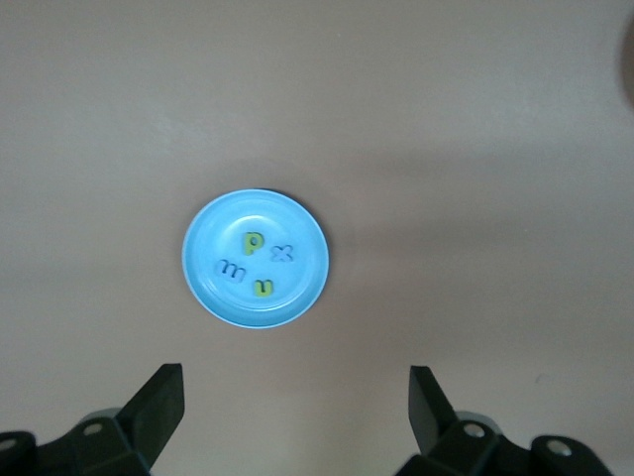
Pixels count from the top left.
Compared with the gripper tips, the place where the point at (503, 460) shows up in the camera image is lower.
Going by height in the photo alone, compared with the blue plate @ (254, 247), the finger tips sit lower.
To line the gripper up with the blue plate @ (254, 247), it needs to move 0.083 m to the left.
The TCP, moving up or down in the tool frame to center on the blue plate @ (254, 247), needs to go 0.022 m up.
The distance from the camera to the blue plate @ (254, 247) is 0.542 m.
